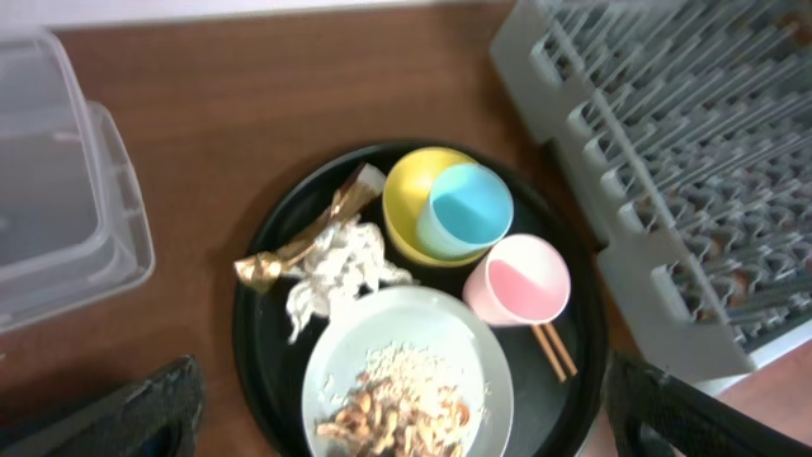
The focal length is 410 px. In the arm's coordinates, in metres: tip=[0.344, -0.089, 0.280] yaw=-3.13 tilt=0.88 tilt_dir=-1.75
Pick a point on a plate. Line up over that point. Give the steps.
Plate: at (412, 316)
Spot straight below the gripper: (328, 397)
Offset right in the image ≈ 0.073 m
Offset up in the image ≈ 0.072 m
Image right, in the arm's axes = (cos(yaw), sin(yaw)) = (cos(-3.13), sin(-3.13)) = (-1.000, -0.012)
Image up, in the arm's axes = (-sin(yaw), cos(yaw)) = (0.012, -1.000)
Move = offset right * image right + offset up * image up = 0.073 * (-1.000, -0.012) + 0.072 * (0.012, -1.000) = (-0.072, -0.073) m
Target = tip + move = (0.344, -0.089) + (-0.072, -0.073) = (0.272, -0.162) m
Length of the move = sqrt((-0.072)^2 + (-0.073)^2) = 0.103 m
Lined up before moving (within 0.02 m)? 0.103 >= 0.02, so no
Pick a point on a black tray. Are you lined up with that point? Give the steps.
Black tray: at (556, 406)
Spot straight below the gripper: (328, 397)
Offset right in the image ≈ 0.219 m
Offset up in the image ≈ -0.007 m
Image right, in the arm's axes = (cos(yaw), sin(yaw)) = (cos(-3.13), sin(-3.13)) = (-1.000, -0.012)
Image up, in the arm's axes = (-sin(yaw), cos(yaw)) = (0.012, -1.000)
Move = offset right * image right + offset up * image up = 0.219 * (-1.000, -0.012) + (-0.007) * (0.012, -1.000) = (-0.219, 0.004) m
Target = tip + move = (0.344, -0.089) + (-0.219, 0.004) = (0.125, -0.085) m
Length of the move = sqrt((-0.219)^2 + 0.004^2) = 0.219 m
Lined up (within 0.02 m)? 0.219 >= 0.02, so no
